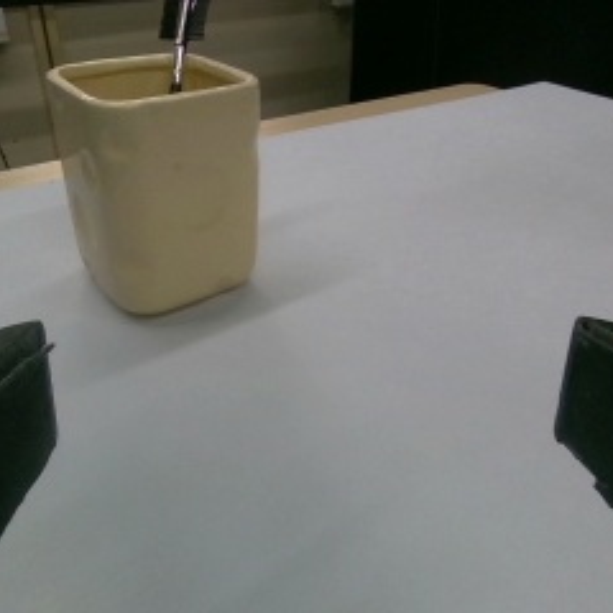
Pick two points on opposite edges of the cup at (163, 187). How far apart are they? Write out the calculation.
Real span: about 13.2 cm
Edge pixels: (150, 58), (175, 307)
Span in pixels = sqrt((175 - 150)^2 + (307 - 58)^2) = 250 px
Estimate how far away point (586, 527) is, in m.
0.192
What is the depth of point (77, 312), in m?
0.291
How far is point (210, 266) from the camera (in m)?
0.284
